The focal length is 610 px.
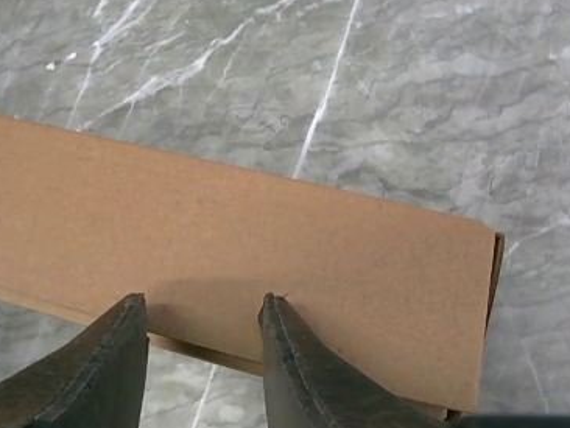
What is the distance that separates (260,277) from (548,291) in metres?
0.146

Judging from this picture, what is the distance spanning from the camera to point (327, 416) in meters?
0.078

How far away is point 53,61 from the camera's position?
0.914ft

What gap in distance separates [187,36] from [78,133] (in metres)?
0.126

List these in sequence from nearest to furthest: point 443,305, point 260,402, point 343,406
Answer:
point 343,406 → point 443,305 → point 260,402

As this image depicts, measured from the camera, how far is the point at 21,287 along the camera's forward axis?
0.149 metres

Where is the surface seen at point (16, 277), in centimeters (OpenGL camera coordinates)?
(-6.8, -1.6, -15.0)

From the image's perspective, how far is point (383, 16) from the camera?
11.03 inches

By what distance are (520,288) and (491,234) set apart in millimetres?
99

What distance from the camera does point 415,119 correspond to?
26.8cm

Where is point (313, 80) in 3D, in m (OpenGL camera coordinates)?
(0.012, 0.059, -0.273)

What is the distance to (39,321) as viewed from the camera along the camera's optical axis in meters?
0.250

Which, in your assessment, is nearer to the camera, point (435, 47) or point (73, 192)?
point (73, 192)

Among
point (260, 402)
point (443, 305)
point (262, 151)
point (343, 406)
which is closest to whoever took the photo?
point (343, 406)

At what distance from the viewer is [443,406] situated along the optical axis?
14.3 cm

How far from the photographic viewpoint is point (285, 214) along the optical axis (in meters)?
0.161

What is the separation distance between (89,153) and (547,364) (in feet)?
0.617

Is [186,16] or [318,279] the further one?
[186,16]

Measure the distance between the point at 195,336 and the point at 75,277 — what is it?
34mm

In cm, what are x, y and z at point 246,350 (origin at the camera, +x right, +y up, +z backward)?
(-0.9, -3.3, -14.6)

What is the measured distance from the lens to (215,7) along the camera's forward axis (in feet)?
0.929

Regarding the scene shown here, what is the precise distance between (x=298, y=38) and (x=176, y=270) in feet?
0.522
